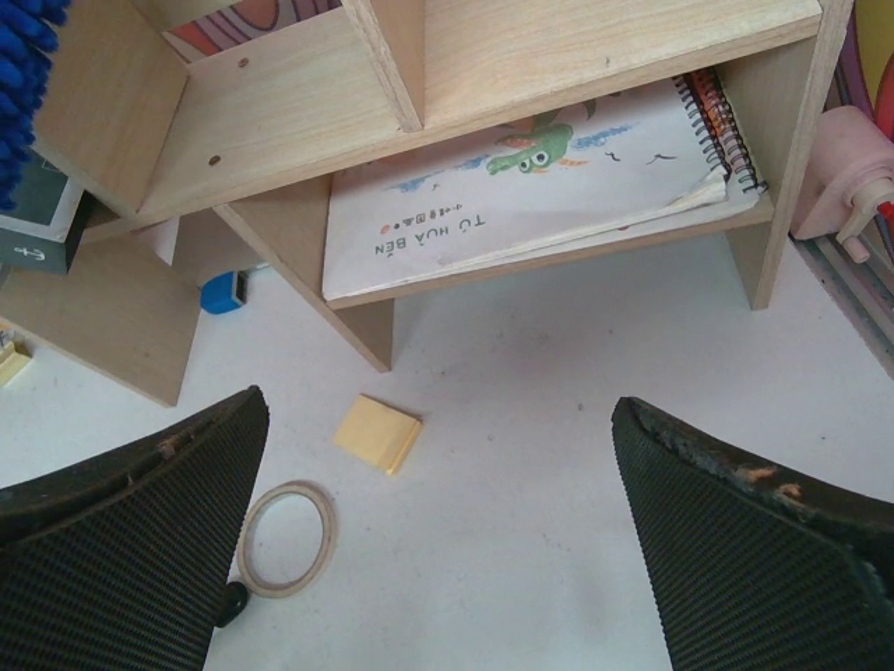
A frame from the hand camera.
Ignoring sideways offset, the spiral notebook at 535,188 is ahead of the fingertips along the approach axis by 0.246 m.
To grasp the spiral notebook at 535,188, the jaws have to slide right.
